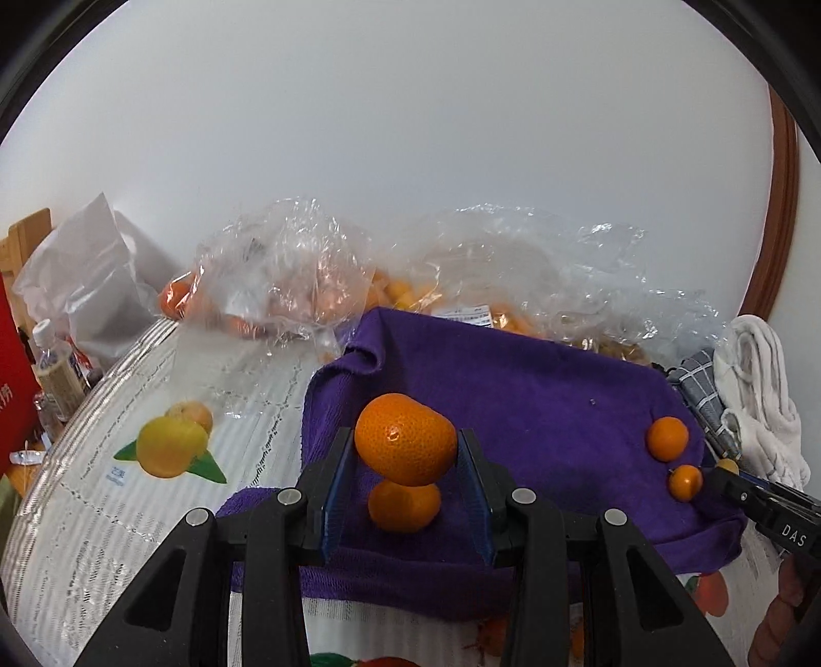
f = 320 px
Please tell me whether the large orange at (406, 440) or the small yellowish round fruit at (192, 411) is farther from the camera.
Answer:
The small yellowish round fruit.
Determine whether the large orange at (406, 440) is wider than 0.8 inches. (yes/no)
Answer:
Yes.
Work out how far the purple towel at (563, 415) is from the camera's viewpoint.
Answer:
9.5 inches.
